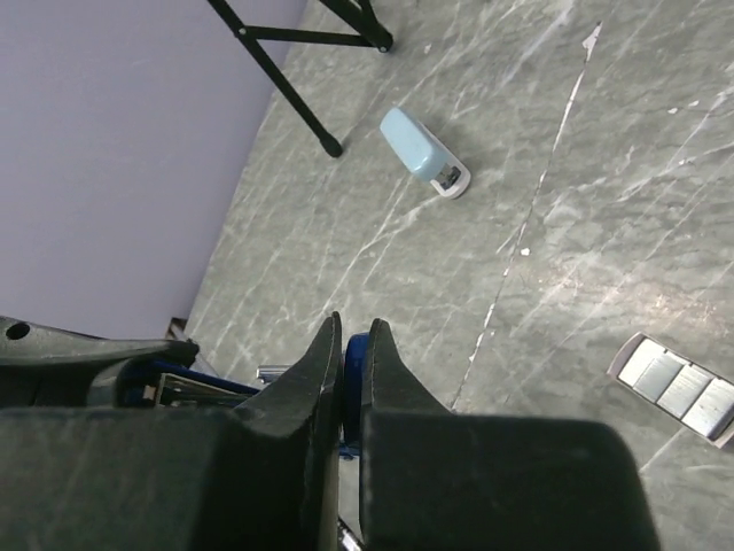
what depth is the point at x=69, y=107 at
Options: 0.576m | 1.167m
0.576m
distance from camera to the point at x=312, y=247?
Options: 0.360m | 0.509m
0.509m
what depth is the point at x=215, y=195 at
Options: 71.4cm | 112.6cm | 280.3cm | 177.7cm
71.4cm
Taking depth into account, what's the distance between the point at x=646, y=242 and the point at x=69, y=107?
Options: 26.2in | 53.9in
26.2in
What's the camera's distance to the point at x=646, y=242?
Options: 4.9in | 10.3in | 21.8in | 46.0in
10.3in
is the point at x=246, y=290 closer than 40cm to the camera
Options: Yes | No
No
